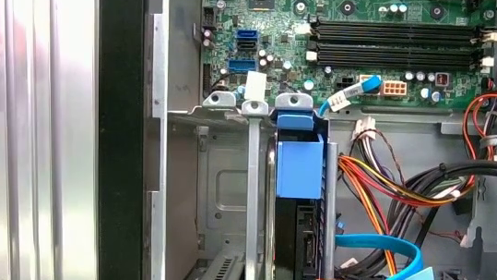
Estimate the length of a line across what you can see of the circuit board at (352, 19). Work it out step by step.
Physical size ≈ 24.2 cm
Endpoints: (204, 16), (494, 23)
Size in the image = √((494 − 204)² + (23 − 16)²) = 290 px
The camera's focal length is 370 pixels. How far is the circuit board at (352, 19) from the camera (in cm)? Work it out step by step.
Distance = focal length × physical size ÷ size in the image = 370 × 24.2 ÷ 290 = 30.9 cm
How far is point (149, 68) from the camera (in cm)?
15.5
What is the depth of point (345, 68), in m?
0.306
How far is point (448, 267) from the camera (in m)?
0.332
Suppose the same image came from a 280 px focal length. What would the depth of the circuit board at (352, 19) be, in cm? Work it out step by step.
Distance = focal length × physical size ÷ size in the image = 280 × 24.2 ÷ 290 = 23.4 cm
